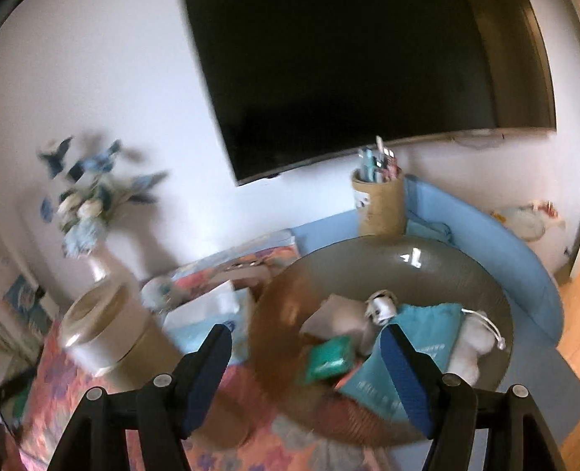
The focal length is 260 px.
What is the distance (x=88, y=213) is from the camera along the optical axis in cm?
38.6

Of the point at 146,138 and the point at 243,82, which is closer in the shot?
the point at 243,82

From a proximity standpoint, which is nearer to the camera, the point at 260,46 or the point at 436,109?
the point at 260,46

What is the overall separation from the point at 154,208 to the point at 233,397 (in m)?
0.44

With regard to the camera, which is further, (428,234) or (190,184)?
(190,184)

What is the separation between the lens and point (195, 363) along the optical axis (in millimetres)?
77

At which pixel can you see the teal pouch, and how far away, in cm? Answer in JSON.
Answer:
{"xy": [426, 323], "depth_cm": 22.4}

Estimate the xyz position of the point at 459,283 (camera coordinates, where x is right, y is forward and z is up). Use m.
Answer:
(0.196, 0.248, -0.052)

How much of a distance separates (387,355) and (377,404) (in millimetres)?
134

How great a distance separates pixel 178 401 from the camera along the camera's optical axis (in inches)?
2.34

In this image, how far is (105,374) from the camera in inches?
4.73

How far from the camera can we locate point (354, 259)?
1.105 feet

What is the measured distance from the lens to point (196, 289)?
0.47m

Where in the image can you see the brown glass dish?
[446,249]

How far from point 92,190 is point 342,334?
1.785 ft

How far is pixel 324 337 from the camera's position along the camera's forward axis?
0.888 feet

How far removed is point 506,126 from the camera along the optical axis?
44.7 cm

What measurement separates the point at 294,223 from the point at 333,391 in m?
0.43

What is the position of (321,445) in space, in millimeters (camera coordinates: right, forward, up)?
(27, 184, -200)
